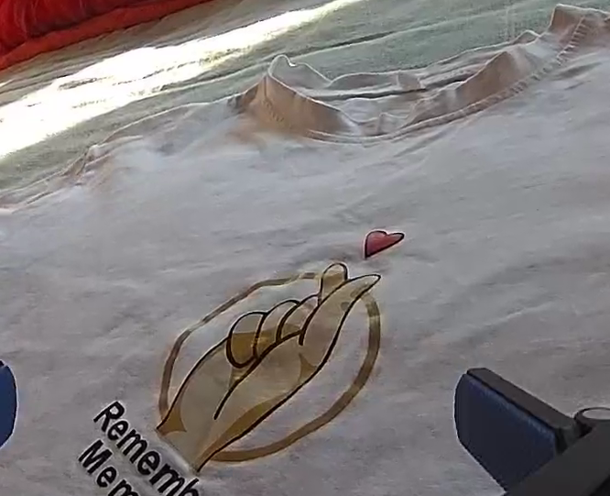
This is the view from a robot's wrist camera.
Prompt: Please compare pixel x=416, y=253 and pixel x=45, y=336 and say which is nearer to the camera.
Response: pixel x=416, y=253

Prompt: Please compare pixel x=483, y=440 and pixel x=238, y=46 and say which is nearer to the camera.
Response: pixel x=483, y=440

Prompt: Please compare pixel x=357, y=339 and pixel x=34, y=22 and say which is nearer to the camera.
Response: pixel x=357, y=339

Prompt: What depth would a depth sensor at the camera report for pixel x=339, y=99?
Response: 37.4 cm

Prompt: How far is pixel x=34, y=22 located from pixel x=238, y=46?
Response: 52.5 cm

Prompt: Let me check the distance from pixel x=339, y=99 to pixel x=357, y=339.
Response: 19.8 cm

